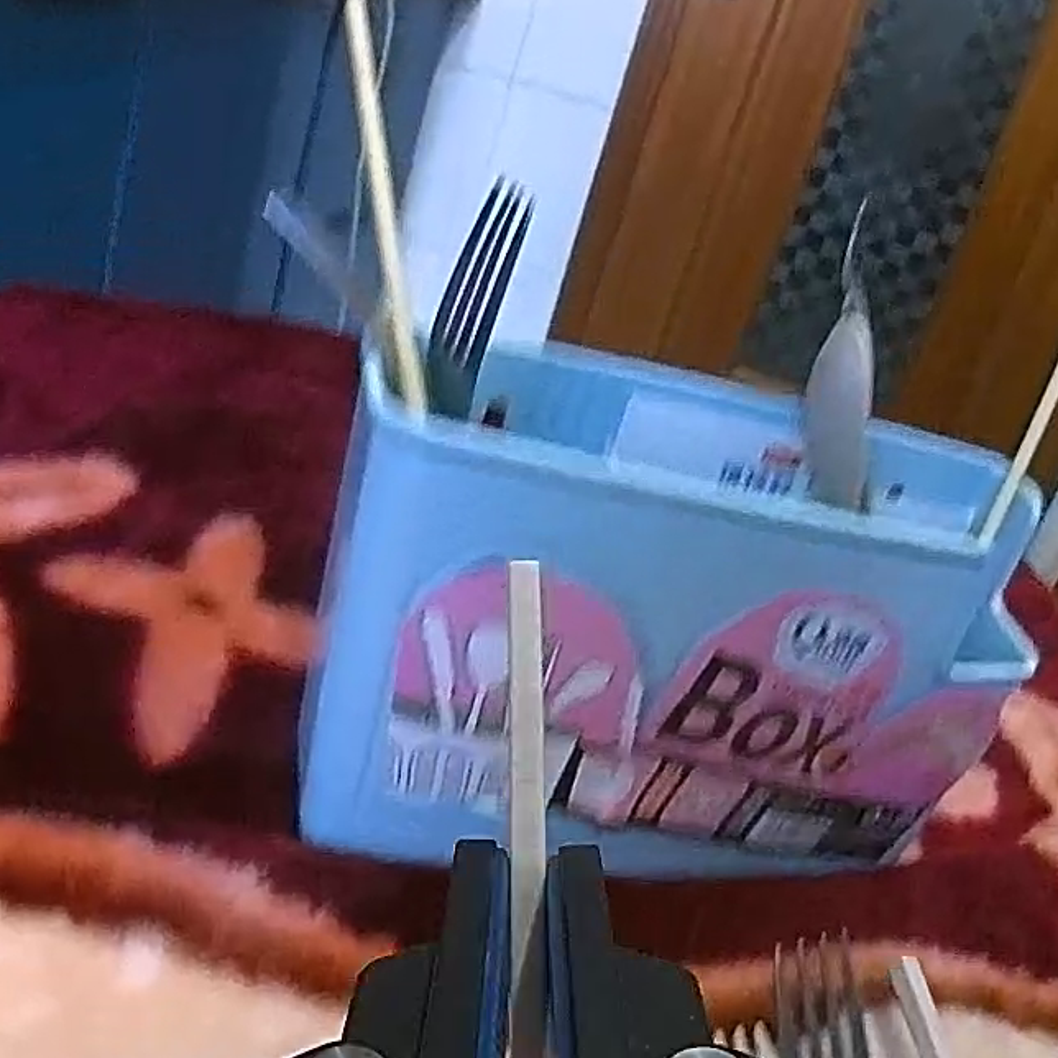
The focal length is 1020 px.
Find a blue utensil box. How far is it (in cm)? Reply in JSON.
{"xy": [772, 674], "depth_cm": 22.8}
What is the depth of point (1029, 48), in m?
1.163
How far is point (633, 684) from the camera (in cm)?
22.2
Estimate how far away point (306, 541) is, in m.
0.341
